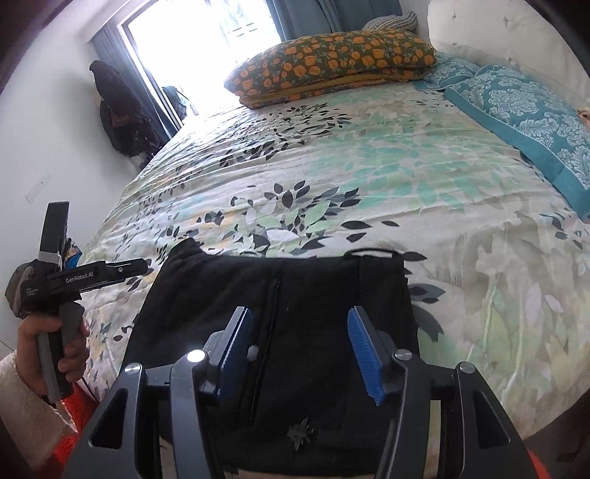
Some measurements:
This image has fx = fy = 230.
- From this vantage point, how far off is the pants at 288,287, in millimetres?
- 184 millimetres or so.
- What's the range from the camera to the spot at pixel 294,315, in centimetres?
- Around 16.9 centimetres.
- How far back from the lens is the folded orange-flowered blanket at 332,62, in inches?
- Roughly 26.7 inches from the viewpoint.
